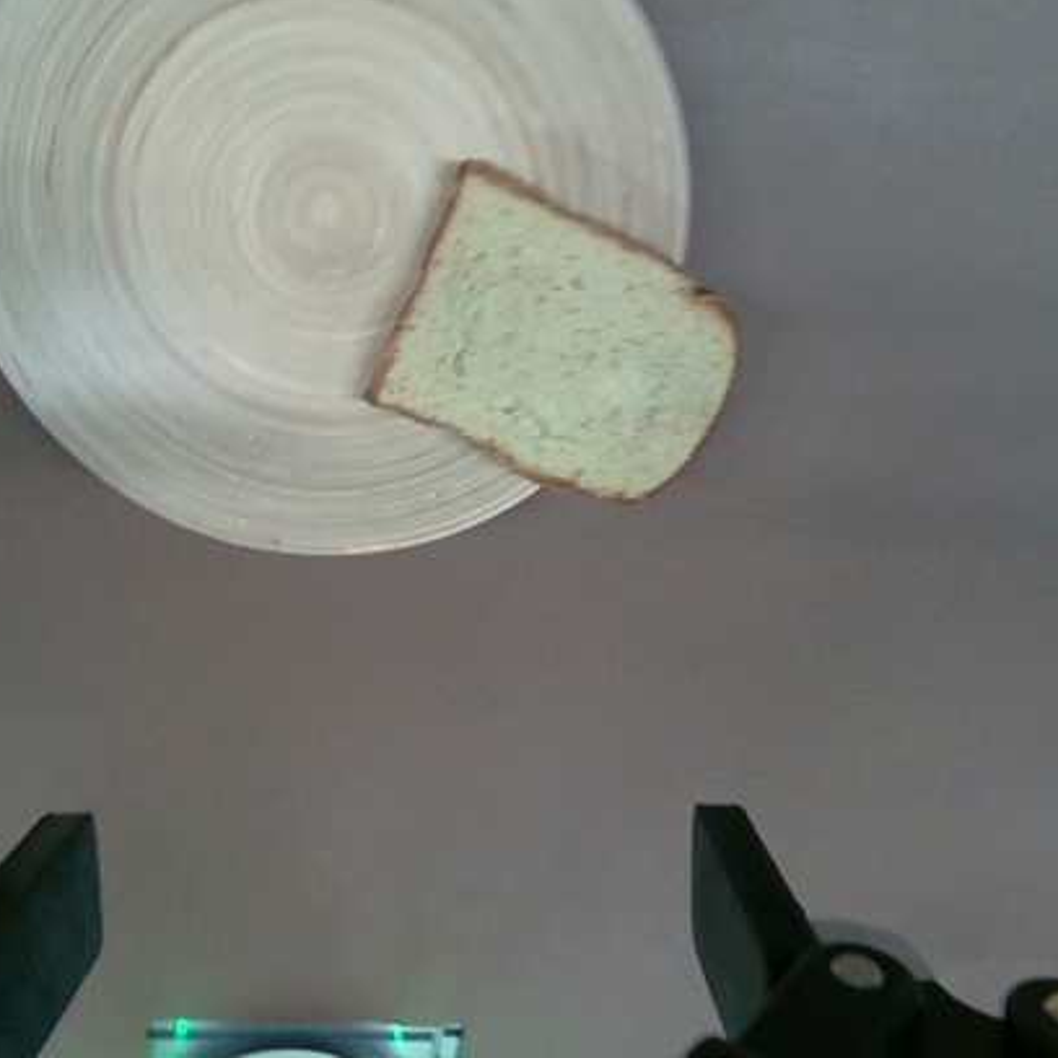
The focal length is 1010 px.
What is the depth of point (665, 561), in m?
0.534
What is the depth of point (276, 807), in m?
0.567
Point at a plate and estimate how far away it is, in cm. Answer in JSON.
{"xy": [234, 66], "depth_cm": 41.9}
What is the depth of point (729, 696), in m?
0.569
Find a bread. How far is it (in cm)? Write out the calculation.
Pixel: (551, 338)
Edges: (420, 278), (715, 420)
Span in the image = sqrt((715 - 420)^2 + (420 - 278)^2) = 327 px
Real span: about 14.0 cm
Distance from the camera = focal length * real span / span in the image = 1010 * 14.0 / 327 = 43.2 cm
